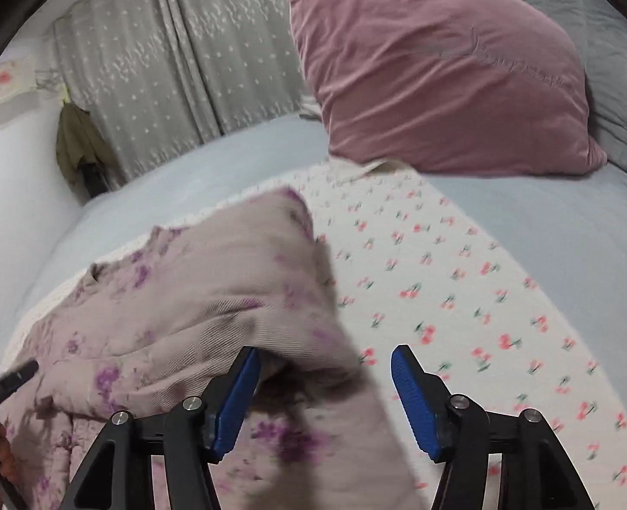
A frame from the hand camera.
**Question:** What distance separates the spot at pixel (175, 292) from the camera?
**Answer:** 16.1 centimeters

**Question:** Distance from camera to the spot at pixel (252, 412): does it exceed 20 centimeters? Reply YES or NO.
**Answer:** NO

**Question:** What's the extra depth of the spot at pixel (417, 197) beyond the spot at pixel (225, 432)?
**Answer:** 25.1 centimeters

**Question:** Given the spot at pixel (448, 141) and the spot at pixel (130, 148), return the one closer to the camera.
**Answer:** the spot at pixel (448, 141)

**Question:** What's the depth to the spot at pixel (339, 215)?
**Answer:** 32.2 centimeters

